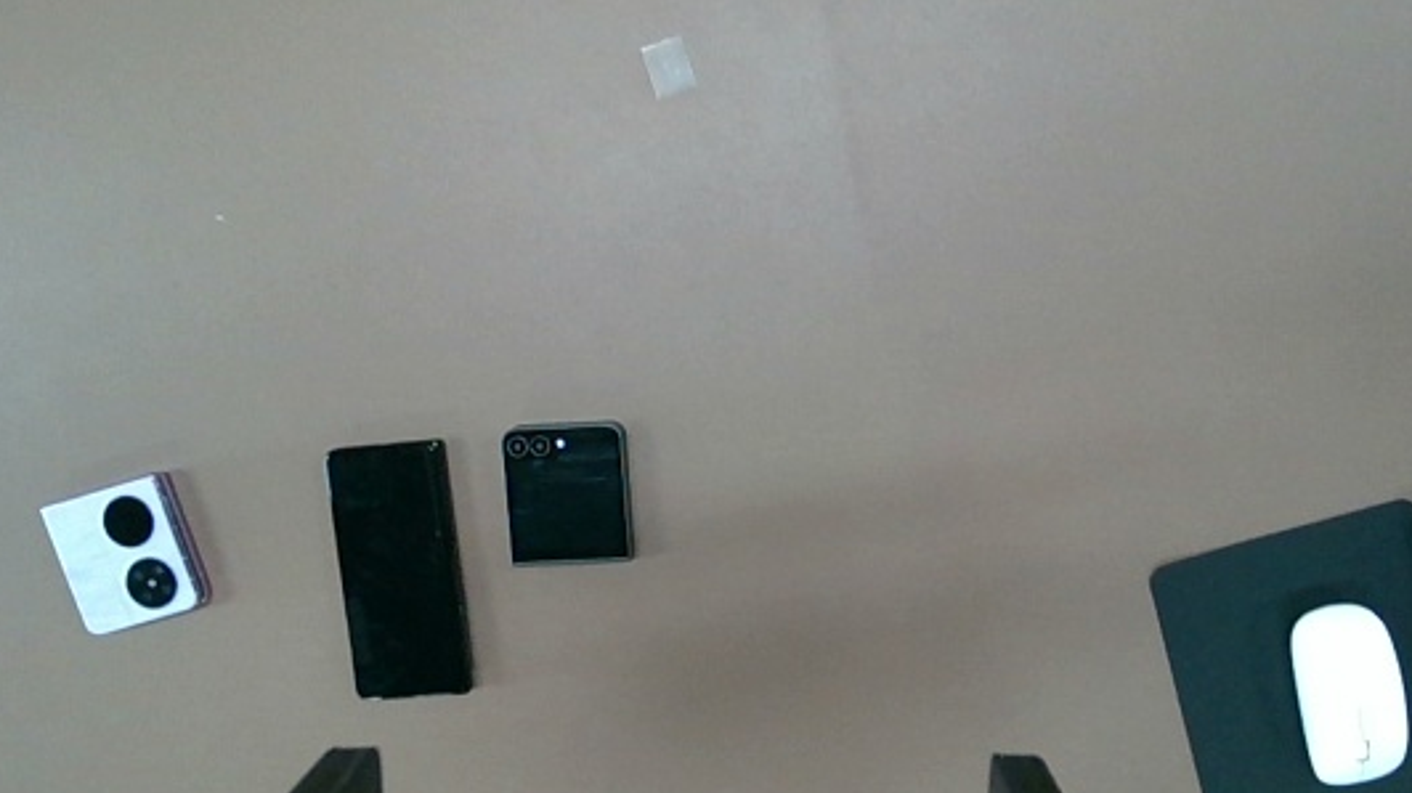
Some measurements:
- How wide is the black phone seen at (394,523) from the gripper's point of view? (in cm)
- 7.4 cm
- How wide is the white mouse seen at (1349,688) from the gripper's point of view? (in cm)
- 6.0 cm
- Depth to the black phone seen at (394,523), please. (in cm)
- 61.8 cm
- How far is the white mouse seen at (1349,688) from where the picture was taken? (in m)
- 0.605 m
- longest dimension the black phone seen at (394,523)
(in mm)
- 155 mm
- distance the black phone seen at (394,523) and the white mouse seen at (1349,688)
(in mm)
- 578 mm
